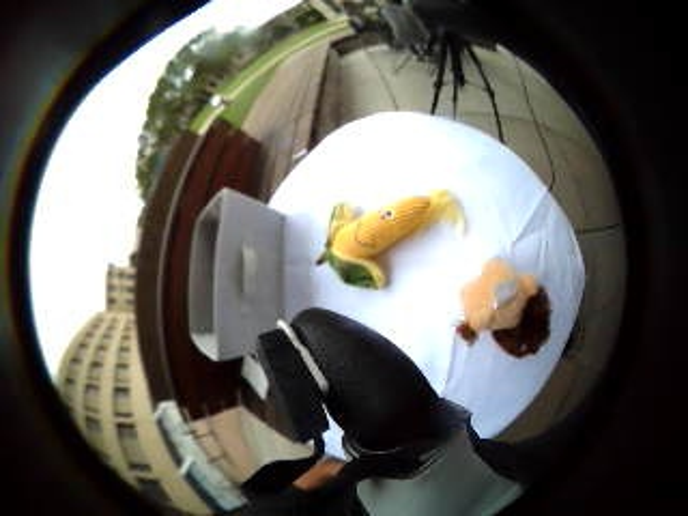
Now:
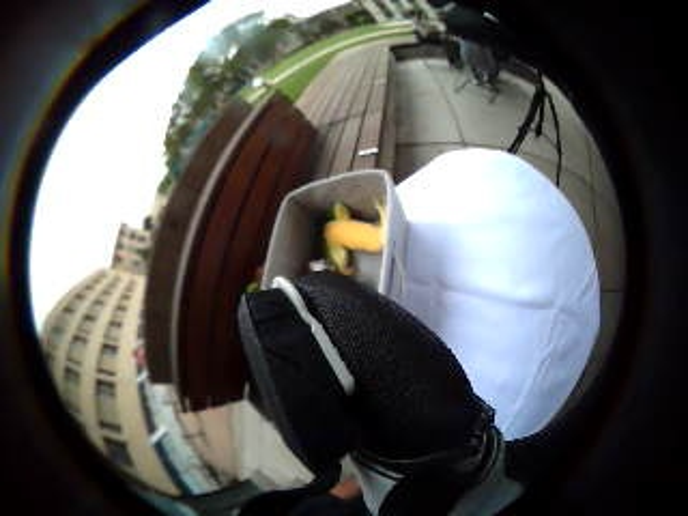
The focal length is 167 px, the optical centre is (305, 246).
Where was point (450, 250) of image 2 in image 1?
[316, 234]
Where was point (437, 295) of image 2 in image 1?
[308, 277]
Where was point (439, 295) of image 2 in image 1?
[310, 277]
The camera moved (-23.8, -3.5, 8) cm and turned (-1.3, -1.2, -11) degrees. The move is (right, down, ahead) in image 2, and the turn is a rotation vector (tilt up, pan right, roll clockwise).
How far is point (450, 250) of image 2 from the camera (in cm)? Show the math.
Same point in image 1: (316, 234)
Lens distortion: too large to triangulate
Estimated depth ≈ 25.0 cm
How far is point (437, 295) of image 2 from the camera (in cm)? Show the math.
Same point in image 1: (308, 277)
Lens distortion: too large to triangulate
Estimated depth ≈ 24.6 cm
